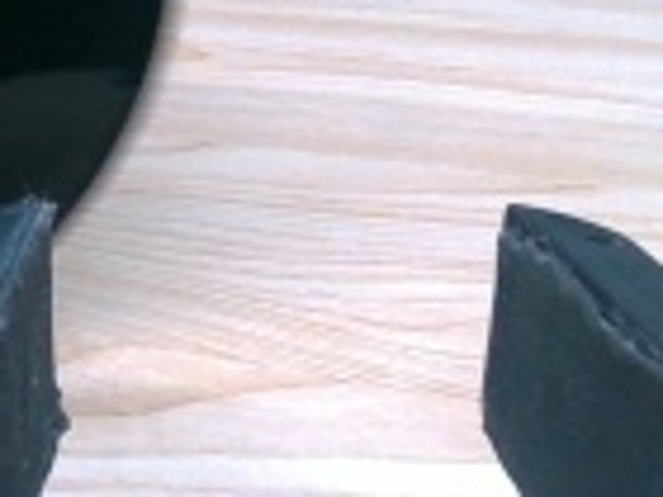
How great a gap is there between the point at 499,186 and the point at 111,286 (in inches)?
4.51

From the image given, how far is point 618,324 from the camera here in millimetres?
84

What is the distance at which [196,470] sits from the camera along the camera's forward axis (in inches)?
8.31

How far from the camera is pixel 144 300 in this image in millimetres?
257

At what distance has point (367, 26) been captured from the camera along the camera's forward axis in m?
0.39

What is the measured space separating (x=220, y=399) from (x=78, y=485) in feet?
0.12

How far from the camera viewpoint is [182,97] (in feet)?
1.13

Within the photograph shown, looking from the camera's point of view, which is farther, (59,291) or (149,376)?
(59,291)

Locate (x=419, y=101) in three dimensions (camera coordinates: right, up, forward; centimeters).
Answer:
(2.7, 4.8, 34.3)

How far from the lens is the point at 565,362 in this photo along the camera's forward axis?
9.1 centimetres

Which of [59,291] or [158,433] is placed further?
[59,291]

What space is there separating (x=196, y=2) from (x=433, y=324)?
211 mm

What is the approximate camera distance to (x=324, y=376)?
0.24 m

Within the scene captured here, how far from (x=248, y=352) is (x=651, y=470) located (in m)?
0.17

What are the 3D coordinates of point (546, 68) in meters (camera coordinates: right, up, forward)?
(0.071, 0.061, 0.363)

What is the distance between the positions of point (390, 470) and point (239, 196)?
0.11 m

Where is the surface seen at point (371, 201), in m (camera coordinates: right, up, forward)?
(0.010, 0.013, 0.294)

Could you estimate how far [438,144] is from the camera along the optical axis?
0.32m

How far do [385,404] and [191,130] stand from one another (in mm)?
134

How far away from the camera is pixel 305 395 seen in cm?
23.0
